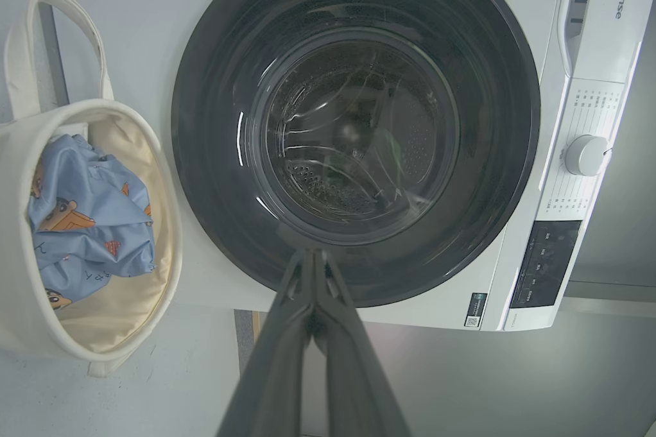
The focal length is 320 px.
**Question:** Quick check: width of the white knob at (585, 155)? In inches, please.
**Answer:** 2.0 in

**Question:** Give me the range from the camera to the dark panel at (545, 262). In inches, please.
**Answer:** 19.3 in

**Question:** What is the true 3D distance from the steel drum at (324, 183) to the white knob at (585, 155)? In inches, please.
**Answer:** 14.1 in

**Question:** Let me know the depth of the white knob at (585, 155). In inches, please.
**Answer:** 16.0 in

